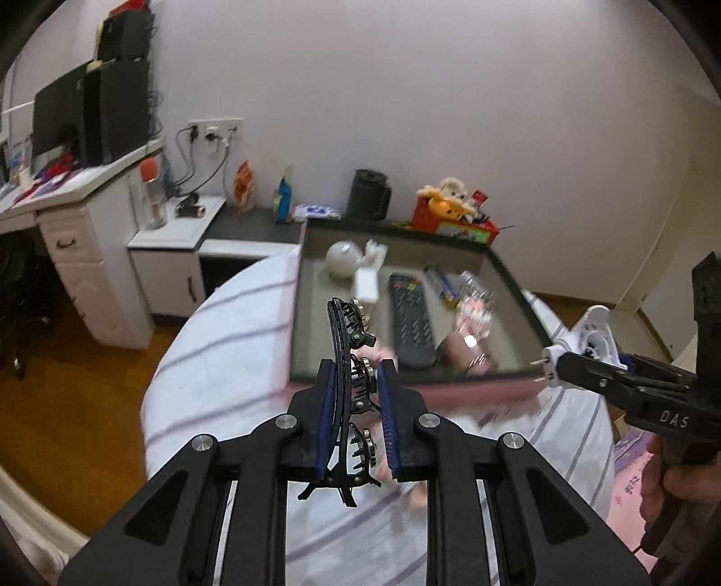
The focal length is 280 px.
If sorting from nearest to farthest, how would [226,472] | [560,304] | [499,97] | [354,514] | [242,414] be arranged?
[226,472]
[354,514]
[242,414]
[499,97]
[560,304]

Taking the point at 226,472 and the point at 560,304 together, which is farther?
the point at 560,304

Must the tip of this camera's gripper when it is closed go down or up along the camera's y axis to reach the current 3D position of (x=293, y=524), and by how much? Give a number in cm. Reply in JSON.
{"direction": "down", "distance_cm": 12.7}

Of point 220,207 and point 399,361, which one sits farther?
point 220,207

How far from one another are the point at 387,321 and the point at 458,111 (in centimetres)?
107.1

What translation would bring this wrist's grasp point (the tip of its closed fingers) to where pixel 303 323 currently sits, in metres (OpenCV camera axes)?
(-0.052, -0.007, 0.154)

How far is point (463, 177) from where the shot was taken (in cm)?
112.1

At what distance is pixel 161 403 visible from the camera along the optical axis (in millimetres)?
186

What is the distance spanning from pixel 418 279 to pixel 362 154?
868 mm

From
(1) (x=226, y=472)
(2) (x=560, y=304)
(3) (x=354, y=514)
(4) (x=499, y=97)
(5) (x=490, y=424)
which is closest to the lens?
(1) (x=226, y=472)

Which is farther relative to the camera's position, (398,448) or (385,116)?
(385,116)

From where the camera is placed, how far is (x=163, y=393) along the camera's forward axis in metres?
0.194

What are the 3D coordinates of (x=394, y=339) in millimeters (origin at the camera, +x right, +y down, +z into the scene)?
(41, 44, 275)

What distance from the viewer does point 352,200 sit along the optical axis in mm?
1058

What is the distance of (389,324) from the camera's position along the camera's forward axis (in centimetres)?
30.8

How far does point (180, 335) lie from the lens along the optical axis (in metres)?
0.248

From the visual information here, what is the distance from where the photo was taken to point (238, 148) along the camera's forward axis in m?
0.939

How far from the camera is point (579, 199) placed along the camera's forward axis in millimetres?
1192

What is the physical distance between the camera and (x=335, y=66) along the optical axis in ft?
2.512

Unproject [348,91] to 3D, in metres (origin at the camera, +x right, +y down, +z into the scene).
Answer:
(-0.022, -0.773, 0.845)

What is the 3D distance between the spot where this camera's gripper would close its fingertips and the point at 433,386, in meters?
0.104

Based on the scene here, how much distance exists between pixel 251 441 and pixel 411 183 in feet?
4.012

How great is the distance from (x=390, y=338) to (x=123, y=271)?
0.982 meters

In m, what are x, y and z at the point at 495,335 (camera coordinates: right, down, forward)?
(0.184, 0.051, 0.327)

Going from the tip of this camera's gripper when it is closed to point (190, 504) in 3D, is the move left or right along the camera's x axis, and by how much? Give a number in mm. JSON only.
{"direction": "left", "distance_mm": 37}

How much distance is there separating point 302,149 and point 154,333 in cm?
101.9

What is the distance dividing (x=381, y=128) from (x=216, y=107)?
0.670m
